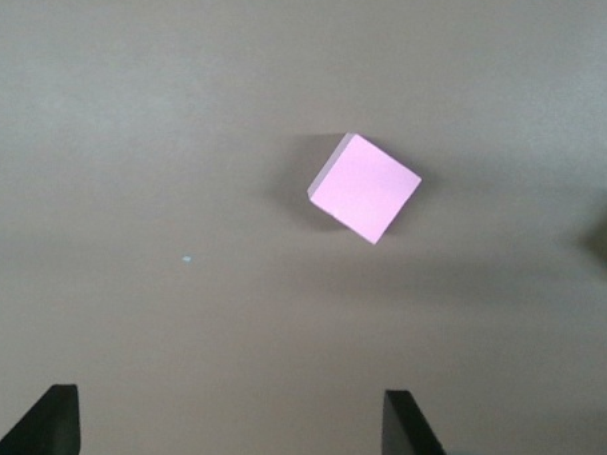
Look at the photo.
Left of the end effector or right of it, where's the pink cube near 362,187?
right
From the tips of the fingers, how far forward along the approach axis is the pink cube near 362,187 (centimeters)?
22.4
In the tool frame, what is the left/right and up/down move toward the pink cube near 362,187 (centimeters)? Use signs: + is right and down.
8.2, -6.7
